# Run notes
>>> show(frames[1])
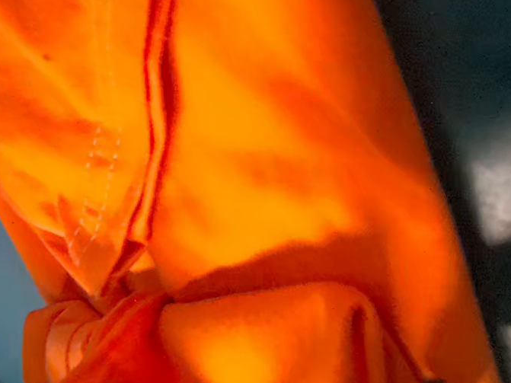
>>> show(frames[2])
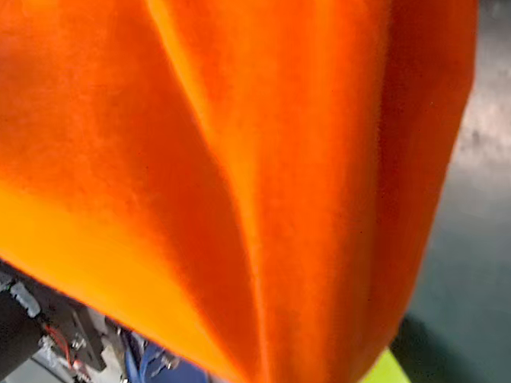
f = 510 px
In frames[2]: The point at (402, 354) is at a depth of twenty-one centimetres.
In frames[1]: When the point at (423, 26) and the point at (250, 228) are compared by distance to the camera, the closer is the point at (423, 26).
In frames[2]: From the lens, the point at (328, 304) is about eight centimetres away.
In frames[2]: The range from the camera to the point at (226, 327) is ten centimetres.
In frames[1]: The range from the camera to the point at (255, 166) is eleven centimetres.
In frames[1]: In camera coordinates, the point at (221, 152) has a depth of eleven centimetres.
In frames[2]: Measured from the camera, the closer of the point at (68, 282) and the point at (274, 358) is the point at (274, 358).
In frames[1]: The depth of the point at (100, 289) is seventeen centimetres.
